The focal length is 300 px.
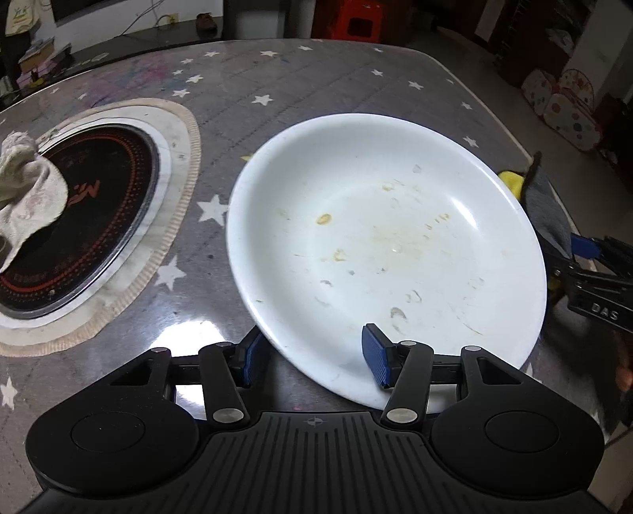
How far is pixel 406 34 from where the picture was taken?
252.0 centimetres

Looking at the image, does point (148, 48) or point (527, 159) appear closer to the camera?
point (527, 159)

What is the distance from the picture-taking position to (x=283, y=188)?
0.615 ft

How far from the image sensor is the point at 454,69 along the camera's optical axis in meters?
2.205

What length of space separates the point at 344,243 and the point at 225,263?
80 mm

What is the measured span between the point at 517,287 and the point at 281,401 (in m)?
0.168

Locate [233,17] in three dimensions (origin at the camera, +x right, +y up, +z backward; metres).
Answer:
(-0.535, 1.589, -1.402)

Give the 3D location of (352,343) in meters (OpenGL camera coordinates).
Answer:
(0.020, -0.045, -0.154)

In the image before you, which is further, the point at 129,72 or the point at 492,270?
the point at 129,72

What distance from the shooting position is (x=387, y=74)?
37.4cm

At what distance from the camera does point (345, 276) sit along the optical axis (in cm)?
18.1

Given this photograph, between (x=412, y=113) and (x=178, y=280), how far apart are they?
12.57 inches

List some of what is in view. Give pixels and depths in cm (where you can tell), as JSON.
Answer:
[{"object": "round black induction hob", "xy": [79, 209], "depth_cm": 20.1}, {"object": "white shallow bowl", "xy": [395, 237], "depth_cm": 19.9}, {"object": "cloth", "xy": [548, 209]}, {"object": "crumpled whitish rag", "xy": [27, 186]}]

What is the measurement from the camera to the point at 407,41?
2.396 meters

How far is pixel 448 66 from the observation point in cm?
222.1

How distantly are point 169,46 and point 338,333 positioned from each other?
179.9cm

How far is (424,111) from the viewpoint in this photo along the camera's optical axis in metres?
0.332

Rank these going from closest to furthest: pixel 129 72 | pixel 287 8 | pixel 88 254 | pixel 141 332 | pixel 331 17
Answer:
pixel 141 332 < pixel 88 254 < pixel 129 72 < pixel 287 8 < pixel 331 17
